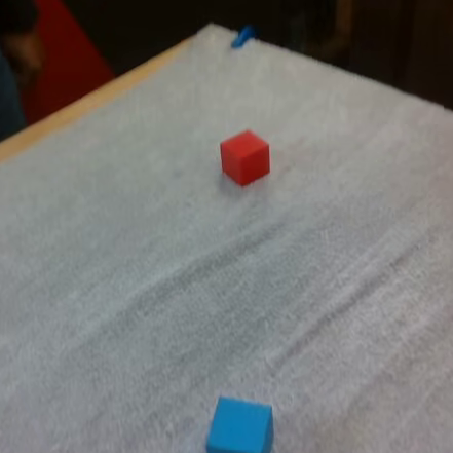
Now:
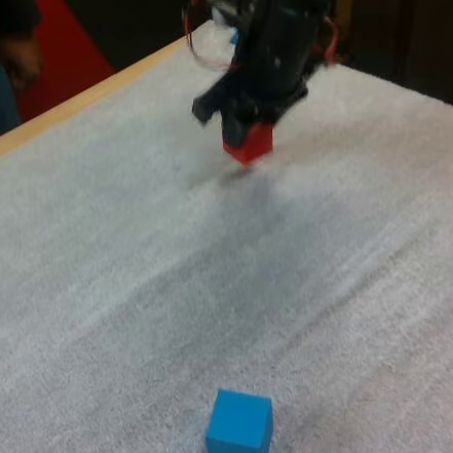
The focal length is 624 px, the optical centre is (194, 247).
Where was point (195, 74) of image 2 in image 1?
[196, 79]
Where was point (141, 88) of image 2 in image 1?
[141, 94]
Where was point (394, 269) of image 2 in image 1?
[395, 276]
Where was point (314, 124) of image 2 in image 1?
[315, 130]
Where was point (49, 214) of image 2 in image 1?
[50, 220]
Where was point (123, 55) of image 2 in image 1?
[124, 60]
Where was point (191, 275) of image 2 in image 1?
[192, 282]
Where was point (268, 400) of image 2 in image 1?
[269, 407]
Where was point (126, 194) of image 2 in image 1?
[127, 200]
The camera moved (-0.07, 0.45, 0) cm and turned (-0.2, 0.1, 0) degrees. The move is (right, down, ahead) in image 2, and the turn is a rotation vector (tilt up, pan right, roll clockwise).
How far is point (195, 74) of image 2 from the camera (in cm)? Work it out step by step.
In image 1: (196, 79)
Lens distortion: small
With the camera's turn undone = (196, 79) rotated by (0.2, -0.1, 0) degrees = (195, 77)
Parallax in y = 77 - 74 = 3 px, too small to triangulate
Depth by eye ≈ 77.8 cm
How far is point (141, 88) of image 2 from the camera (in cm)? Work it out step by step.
In image 1: (141, 94)
Lens distortion: small
With the camera's turn undone = (141, 94) rotated by (0.2, -0.1, 0) degrees = (140, 92)
Parallax in y = 92 - 88 = 4 px, too small to triangulate
Depth by eye ≈ 77.3 cm
